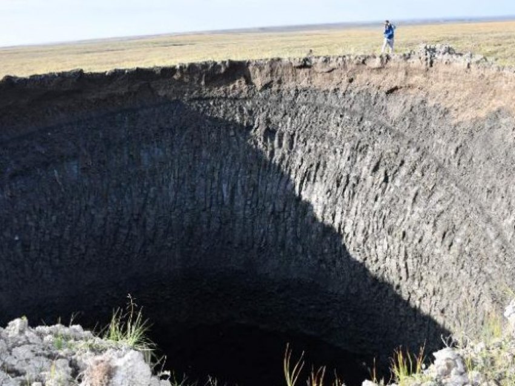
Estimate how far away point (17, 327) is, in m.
6.559
